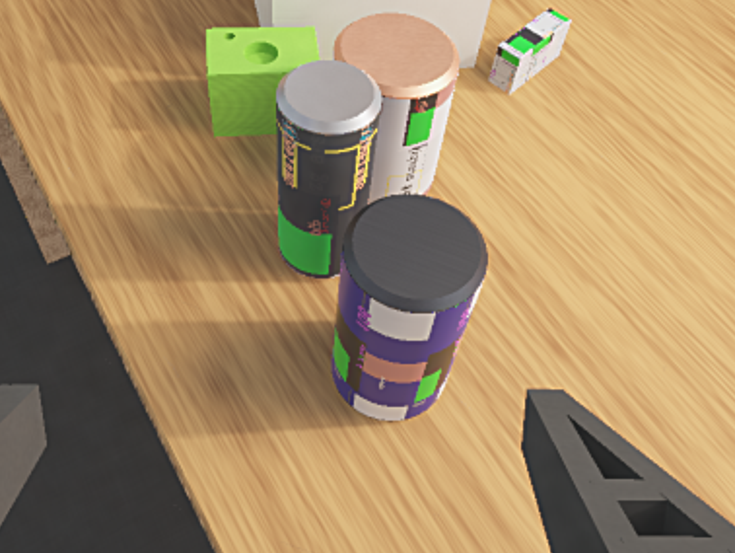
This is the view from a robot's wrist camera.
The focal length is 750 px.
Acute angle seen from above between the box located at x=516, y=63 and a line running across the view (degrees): 47 deg
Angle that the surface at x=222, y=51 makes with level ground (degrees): 0 deg
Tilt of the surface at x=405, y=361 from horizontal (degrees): 90 deg
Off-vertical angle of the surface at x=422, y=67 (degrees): 90 deg
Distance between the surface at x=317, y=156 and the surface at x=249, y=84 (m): 0.15m
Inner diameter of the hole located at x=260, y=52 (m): 0.02m
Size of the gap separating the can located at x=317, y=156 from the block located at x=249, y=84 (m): 0.08m
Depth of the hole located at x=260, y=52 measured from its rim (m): 0.01m
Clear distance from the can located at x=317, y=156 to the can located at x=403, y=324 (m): 0.03m
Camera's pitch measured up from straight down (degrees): 34 deg
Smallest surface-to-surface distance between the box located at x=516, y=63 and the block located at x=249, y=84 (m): 0.14m
